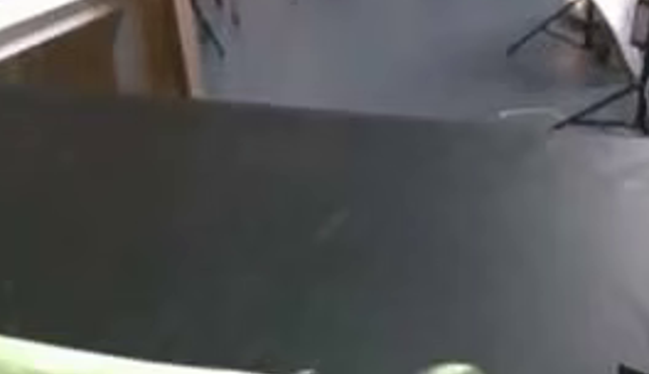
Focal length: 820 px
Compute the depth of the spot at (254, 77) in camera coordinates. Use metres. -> 3.174 m
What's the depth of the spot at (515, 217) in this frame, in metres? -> 0.492 m
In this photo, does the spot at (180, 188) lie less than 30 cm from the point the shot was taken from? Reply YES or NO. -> NO
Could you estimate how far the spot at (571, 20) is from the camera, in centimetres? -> 369.4 cm
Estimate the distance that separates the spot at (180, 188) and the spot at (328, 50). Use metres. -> 2.968 m
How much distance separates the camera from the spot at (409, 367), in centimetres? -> 37.3 cm
